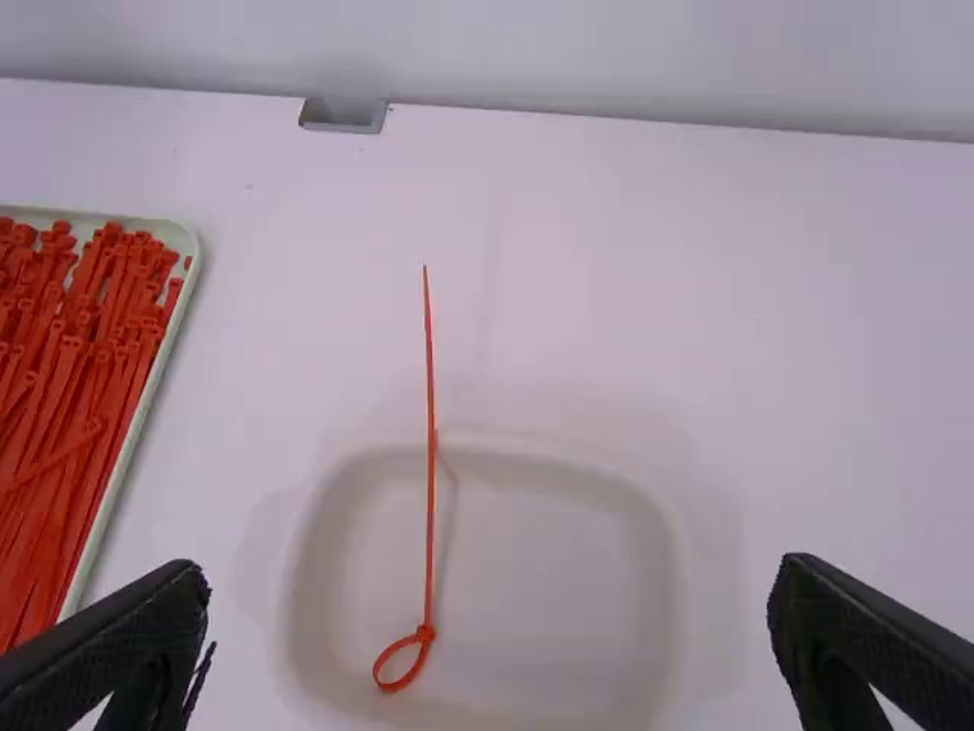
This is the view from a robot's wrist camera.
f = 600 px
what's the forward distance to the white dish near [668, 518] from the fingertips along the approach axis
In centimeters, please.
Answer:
Estimated 15.6 cm.
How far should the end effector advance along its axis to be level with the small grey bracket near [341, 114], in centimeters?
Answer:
Something like 41.9 cm.
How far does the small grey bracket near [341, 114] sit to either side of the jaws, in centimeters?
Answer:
11.4 cm left, roughly.
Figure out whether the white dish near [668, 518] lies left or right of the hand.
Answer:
I'd say right.
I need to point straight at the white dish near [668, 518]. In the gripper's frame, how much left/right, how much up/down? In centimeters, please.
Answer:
It's 8.5 cm right and 11.4 cm down in the gripper's frame.
